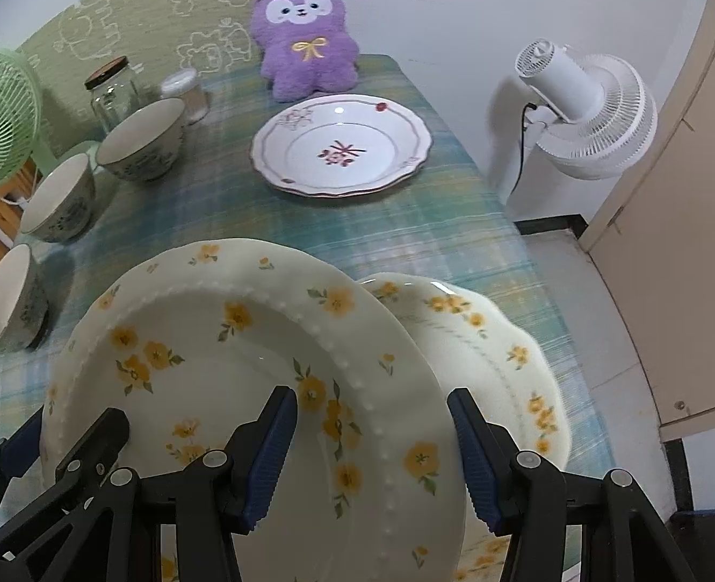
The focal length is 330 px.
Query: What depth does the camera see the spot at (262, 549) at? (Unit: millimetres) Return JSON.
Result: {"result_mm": 106}
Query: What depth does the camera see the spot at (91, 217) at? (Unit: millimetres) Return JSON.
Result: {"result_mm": 320}
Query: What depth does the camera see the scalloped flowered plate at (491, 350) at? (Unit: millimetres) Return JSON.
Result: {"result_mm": 198}
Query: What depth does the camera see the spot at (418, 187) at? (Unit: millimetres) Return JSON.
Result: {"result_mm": 302}
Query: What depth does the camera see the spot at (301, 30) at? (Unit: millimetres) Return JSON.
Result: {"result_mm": 332}
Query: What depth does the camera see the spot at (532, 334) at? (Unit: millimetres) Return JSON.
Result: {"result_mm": 226}
